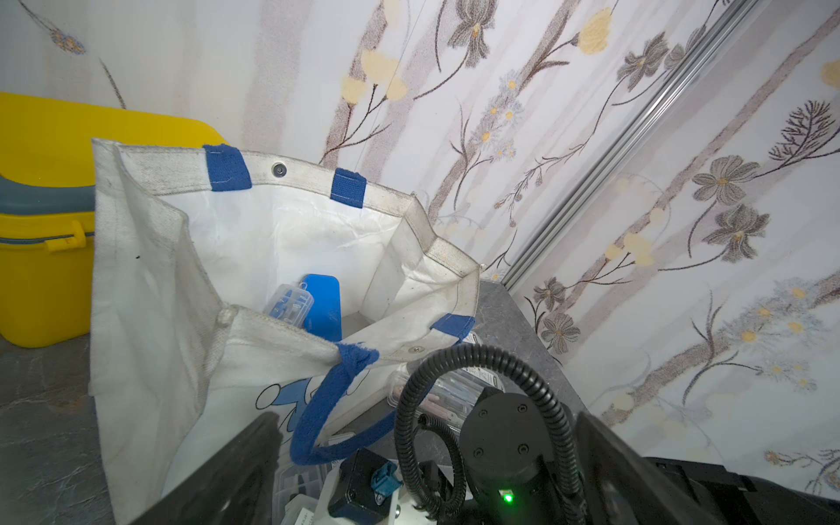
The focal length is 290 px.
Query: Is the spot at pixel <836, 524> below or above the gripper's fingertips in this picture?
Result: Below
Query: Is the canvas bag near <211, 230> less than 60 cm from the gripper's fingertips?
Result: Yes
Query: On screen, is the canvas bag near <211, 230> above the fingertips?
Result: Yes
